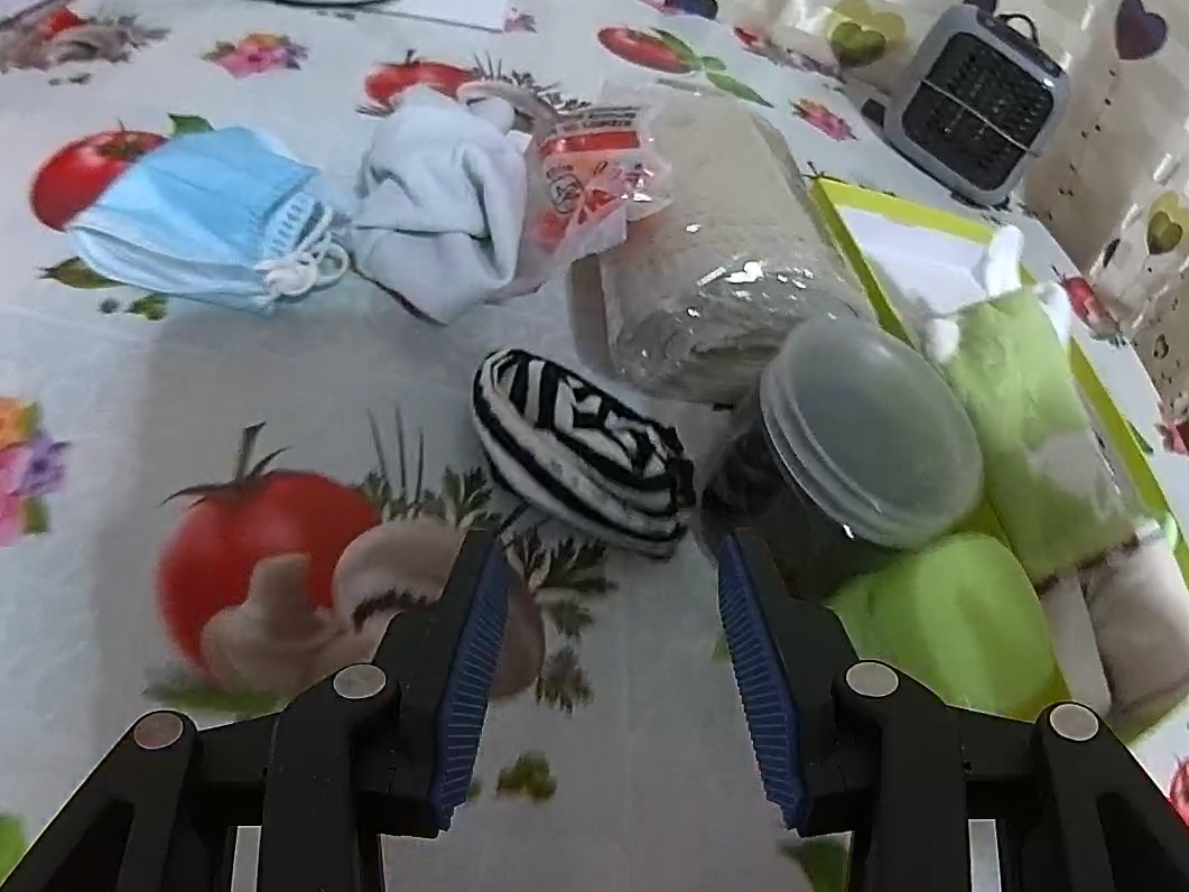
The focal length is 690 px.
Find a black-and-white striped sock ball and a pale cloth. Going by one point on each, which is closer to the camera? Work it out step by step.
Black-and-white striped sock ball: at (582, 466), depth ≈ 17.2 cm
Pale cloth: at (448, 207), depth ≈ 20.7 cm
Compare the depths: 17.2 < 20.7
Answer: black-and-white striped sock ball
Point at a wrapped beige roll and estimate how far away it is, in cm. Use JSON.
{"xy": [715, 248], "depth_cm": 20.0}
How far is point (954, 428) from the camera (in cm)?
18.4
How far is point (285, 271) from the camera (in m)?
0.19
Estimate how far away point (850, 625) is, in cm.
15.7
